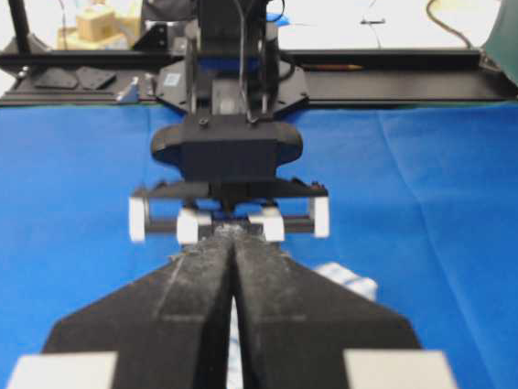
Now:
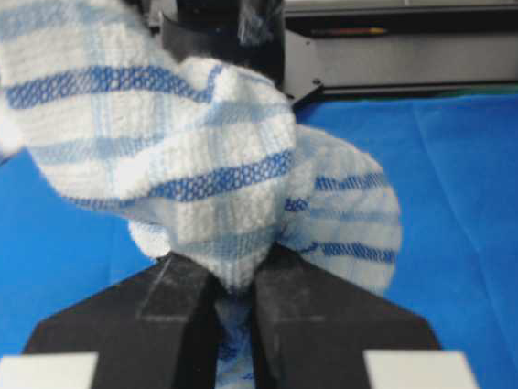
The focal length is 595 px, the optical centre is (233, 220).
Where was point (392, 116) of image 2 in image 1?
[361, 120]
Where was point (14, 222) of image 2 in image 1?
[66, 178]
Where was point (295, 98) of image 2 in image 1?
[286, 104]
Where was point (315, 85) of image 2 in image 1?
[302, 96]
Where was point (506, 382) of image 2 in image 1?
[435, 279]
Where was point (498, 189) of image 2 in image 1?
[440, 167]
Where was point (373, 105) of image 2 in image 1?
[347, 112]
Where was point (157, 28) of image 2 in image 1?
[180, 57]
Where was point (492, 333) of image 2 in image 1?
[427, 252]
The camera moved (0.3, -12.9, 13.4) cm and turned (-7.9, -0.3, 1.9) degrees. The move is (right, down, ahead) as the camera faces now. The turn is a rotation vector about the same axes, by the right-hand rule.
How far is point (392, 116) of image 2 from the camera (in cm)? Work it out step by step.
Same point in image 1: (361, 120)
Lens distortion: small
With the camera's turn undone = (361, 120) rotated by (7.9, 0.3, -1.9) degrees = (364, 28)
Shift in y = 28 − 116 = -88 px
Pixels from centre = 28 − 220 = -192 px
Depth = (focal length × move down − pixels from centre × move ahead) / shift = (595 × (-12.9) − (-192) × 13.4) / (-88) = (-7675.5 − (-2572.8)) / (-88) = -5102.7 / (-88) = 58.0 cm
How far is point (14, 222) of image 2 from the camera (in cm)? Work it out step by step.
Same point in image 1: (66, 178)
Lens distortion: small
With the camera's turn undone = (66, 178) rotated by (7.9, 0.3, -1.9) degrees = (64, 100)
Shift in y = 100 − 222 = -122 px
Pixels from centre = 100 − 220 = -120 px
Depth = (focal length × move down − pixels from centre × move ahead) / shift = (595 × (-12.9) − (-120) × 13.4) / (-122) = (-7675.5 − (-1608)) / (-122) = -6067.5 / (-122) = 49.7 cm
